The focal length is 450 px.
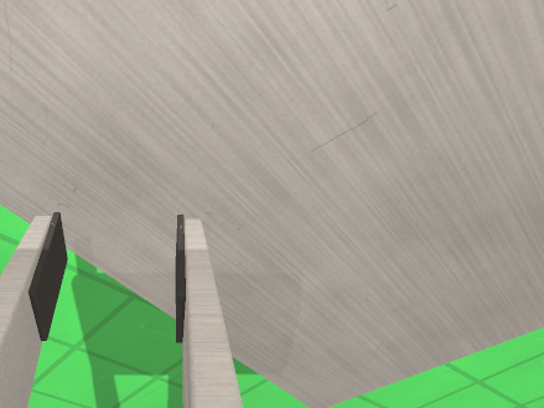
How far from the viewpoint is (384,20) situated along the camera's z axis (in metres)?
0.10

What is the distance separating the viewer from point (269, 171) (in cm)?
11.8

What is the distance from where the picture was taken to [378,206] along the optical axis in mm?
134

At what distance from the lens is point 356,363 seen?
0.19 meters

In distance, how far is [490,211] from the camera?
0.472ft

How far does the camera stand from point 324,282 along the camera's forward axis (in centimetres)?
15.3

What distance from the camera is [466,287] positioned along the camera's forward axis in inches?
6.60

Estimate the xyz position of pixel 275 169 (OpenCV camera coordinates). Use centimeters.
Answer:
(0.0, -0.9, 11.8)

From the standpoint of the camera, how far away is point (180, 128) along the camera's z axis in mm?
104

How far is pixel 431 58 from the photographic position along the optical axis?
10.6 cm
